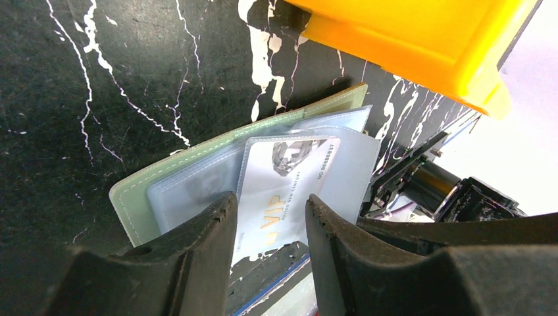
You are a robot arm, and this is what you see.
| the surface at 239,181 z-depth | 0.143 meters |
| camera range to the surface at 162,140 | 0.113 meters |
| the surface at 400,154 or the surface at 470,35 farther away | the surface at 400,154 |
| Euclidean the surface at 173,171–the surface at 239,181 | 0.033 meters |
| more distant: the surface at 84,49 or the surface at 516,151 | the surface at 516,151 |
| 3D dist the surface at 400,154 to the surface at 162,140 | 0.313 meters |
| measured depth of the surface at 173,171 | 0.123 meters |
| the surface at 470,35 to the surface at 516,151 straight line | 0.651 meters |
